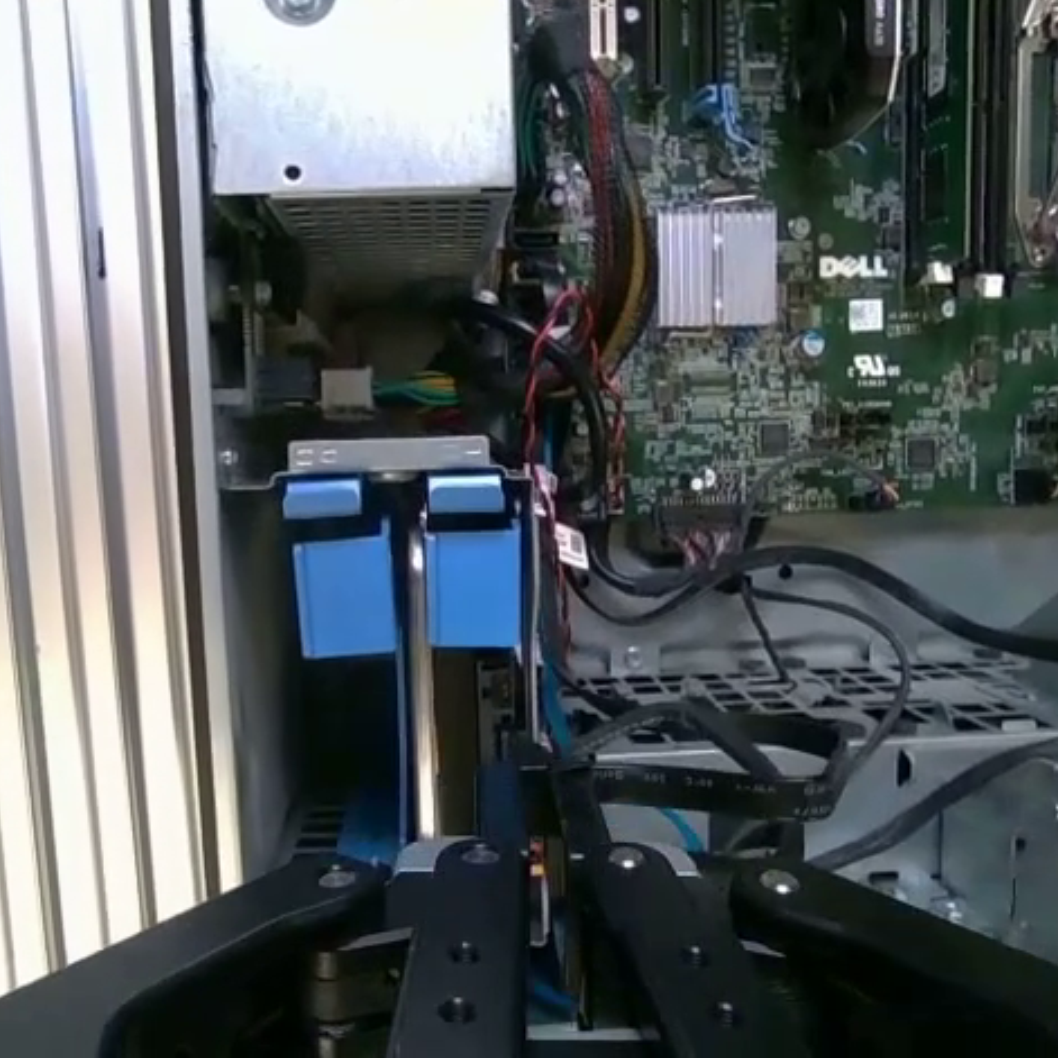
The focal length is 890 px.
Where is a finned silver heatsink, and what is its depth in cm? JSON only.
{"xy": [717, 266], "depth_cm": 32.5}
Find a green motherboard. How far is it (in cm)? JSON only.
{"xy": [865, 320], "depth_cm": 33.5}
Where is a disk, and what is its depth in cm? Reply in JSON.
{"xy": [457, 742], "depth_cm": 20.9}
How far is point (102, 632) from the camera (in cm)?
35.1
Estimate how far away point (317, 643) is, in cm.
19.8
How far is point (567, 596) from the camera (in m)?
0.34
